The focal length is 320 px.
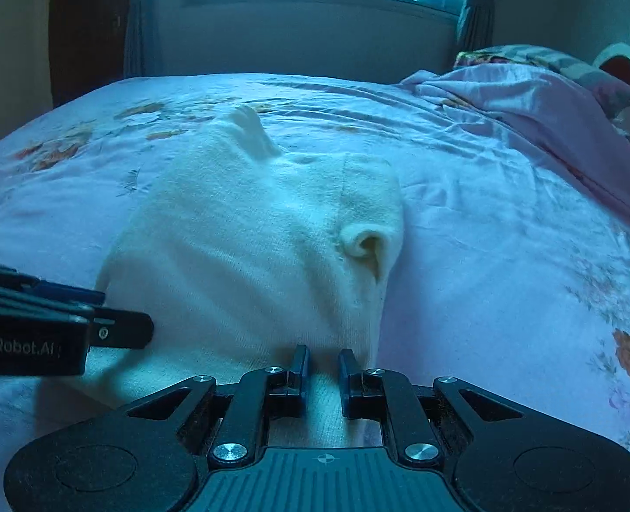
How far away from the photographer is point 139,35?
1384mm

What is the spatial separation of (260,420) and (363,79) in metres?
1.858

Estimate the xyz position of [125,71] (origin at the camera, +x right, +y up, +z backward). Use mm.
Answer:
(-1165, 1153, -1521)

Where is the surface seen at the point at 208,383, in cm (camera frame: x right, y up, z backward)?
(-3.1, -3.6, -8.6)

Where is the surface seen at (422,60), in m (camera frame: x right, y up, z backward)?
(0.580, 1.102, -1.505)

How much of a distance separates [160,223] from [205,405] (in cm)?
12.2

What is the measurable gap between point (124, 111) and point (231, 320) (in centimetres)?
70.0

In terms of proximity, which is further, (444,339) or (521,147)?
(521,147)

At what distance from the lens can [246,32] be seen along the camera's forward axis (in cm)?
150.4

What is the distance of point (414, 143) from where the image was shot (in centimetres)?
44.7

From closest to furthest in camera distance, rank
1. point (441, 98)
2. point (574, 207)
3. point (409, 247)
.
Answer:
point (409, 247)
point (574, 207)
point (441, 98)

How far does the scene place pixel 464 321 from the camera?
0.185 metres

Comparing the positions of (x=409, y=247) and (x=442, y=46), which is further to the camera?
(x=442, y=46)

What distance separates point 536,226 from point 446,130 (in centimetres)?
33.8

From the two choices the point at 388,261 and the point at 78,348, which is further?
the point at 388,261

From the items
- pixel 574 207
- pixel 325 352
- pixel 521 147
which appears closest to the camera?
pixel 325 352

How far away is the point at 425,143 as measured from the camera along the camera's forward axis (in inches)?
17.90

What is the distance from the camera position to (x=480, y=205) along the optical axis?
1.036ft

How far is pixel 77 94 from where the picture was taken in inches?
67.64

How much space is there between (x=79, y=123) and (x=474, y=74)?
38.67 inches

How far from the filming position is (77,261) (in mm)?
198

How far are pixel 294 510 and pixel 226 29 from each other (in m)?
2.047

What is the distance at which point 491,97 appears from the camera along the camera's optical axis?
61.0cm
